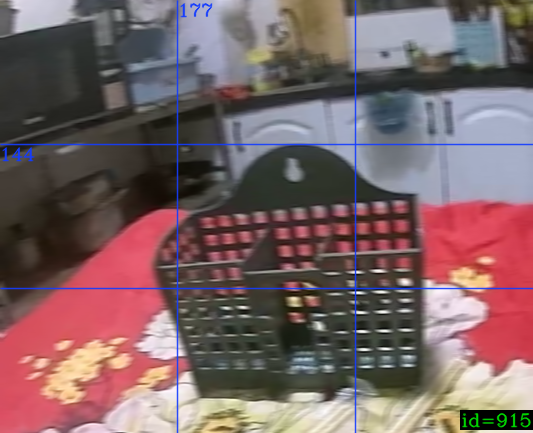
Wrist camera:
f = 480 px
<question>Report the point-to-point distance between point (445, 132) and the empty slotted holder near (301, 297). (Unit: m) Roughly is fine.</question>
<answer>Looks like 1.5 meters.</answer>
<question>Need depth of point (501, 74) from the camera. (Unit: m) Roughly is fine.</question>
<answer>About 1.5 meters from the camera.</answer>
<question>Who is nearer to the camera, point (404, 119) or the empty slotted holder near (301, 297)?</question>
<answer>the empty slotted holder near (301, 297)</answer>
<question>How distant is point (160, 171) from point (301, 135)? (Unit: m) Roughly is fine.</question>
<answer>Somewhere around 0.6 meters.</answer>
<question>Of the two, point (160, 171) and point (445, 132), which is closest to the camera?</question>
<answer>It's point (445, 132).</answer>
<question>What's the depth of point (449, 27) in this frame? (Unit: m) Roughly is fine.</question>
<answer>Maybe 2.0 meters.</answer>
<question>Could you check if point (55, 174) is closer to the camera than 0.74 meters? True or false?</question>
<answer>false</answer>
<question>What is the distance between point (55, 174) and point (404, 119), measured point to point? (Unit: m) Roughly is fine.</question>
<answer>Around 1.2 meters, point to point.</answer>
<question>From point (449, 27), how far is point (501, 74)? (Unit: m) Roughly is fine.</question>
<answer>I'd say 0.6 meters.</answer>
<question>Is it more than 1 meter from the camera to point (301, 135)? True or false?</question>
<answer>true</answer>
